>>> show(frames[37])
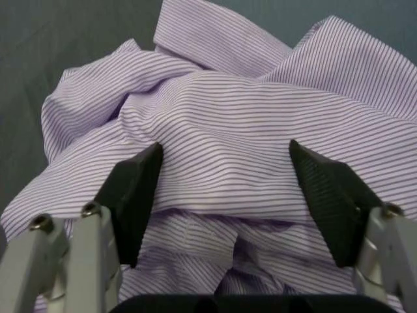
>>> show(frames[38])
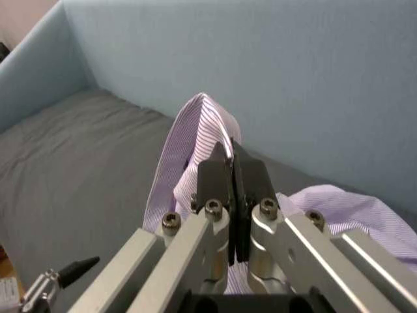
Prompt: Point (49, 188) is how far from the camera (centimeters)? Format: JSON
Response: {"result_cm": 67.9}

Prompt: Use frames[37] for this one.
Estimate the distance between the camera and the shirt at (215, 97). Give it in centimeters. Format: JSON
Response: {"result_cm": 15.0}

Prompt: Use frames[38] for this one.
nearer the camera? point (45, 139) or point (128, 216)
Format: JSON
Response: {"result": "point (128, 216)"}

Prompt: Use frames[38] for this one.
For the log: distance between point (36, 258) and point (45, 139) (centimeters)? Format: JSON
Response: {"result_cm": 48.2}

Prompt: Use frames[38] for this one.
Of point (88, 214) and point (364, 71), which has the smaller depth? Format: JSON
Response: {"result": "point (364, 71)"}

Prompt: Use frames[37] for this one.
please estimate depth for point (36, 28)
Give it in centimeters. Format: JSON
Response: {"result_cm": 30.7}

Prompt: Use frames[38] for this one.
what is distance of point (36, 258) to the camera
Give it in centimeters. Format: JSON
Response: {"result_cm": 53.5}

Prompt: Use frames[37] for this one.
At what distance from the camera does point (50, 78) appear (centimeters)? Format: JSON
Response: {"result_cm": 26.9}

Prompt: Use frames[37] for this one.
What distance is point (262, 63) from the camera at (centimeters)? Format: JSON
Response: {"result_cm": 18.7}

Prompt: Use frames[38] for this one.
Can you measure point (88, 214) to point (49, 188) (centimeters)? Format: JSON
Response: {"result_cm": 21.3}

